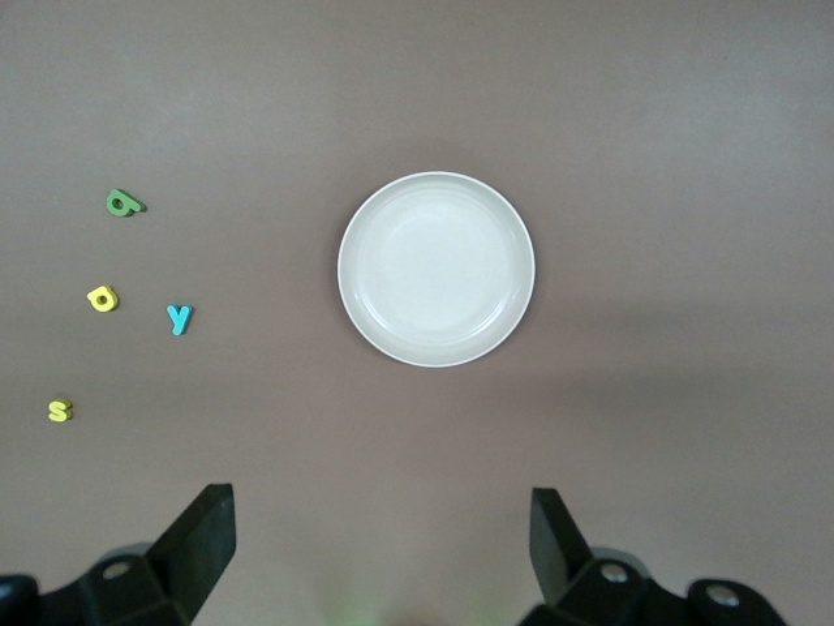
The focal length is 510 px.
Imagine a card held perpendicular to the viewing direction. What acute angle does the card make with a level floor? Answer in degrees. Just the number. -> 13
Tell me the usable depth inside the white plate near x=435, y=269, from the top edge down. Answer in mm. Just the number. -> 20
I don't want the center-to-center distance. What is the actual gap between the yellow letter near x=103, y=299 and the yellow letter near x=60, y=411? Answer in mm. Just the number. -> 117
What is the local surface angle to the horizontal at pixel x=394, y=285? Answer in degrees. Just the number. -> 3
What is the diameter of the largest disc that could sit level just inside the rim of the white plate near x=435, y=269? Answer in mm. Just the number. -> 188
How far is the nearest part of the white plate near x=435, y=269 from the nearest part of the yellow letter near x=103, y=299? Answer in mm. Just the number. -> 241
